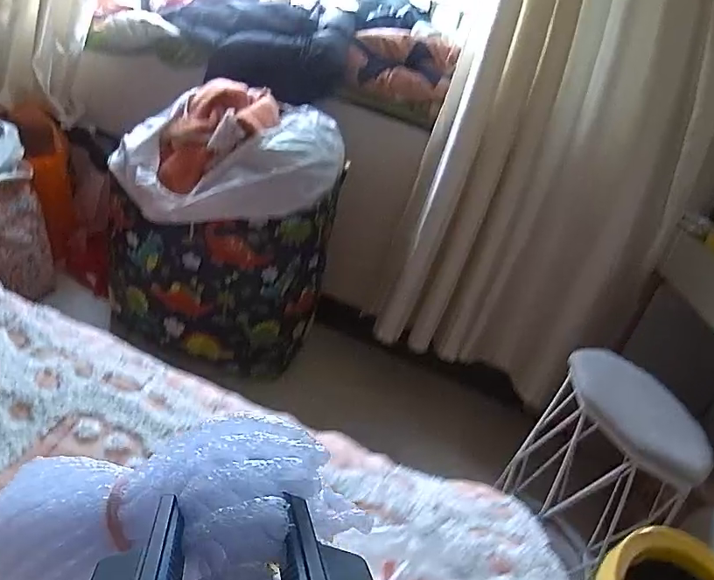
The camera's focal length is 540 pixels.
How far from the camera would you say the point at (x=536, y=41) is?
Options: 195.1 centimetres | 112.0 centimetres
112.0 centimetres
How far from the camera would you say the point at (x=16, y=94) is?
Options: 44.8 centimetres | 89.7 centimetres | 126.9 centimetres | 63.4 centimetres
126.9 centimetres
How far from the camera would you say the point at (x=0, y=191) is?
Options: 24.9 centimetres | 209.7 centimetres | 50.7 centimetres | 103.1 centimetres
103.1 centimetres
